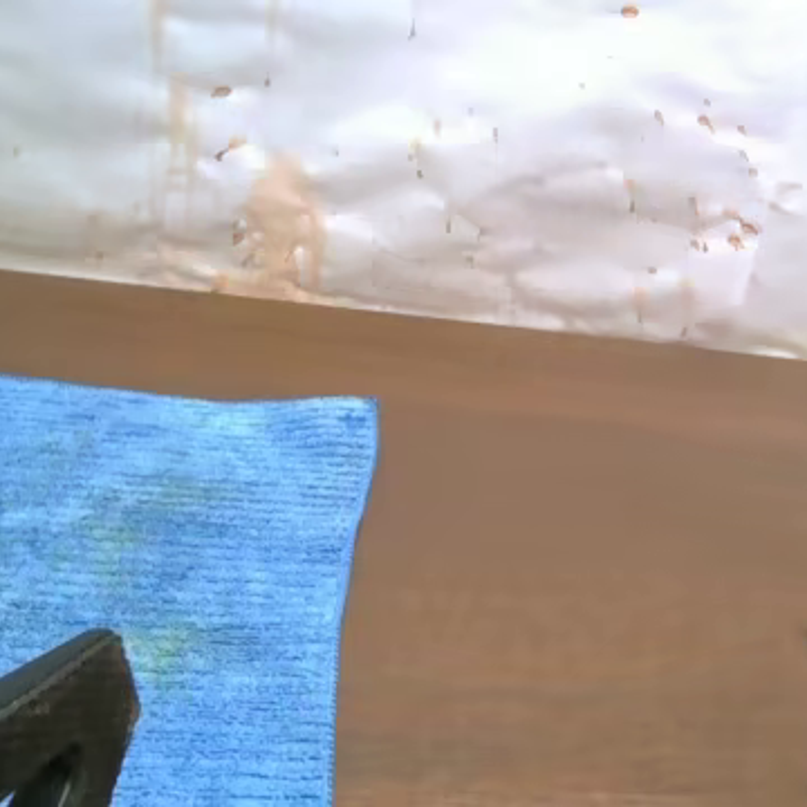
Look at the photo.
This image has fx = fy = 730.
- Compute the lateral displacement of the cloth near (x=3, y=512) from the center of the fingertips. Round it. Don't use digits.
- left twenty-four centimetres
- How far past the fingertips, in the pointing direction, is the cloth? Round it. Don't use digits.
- twenty centimetres
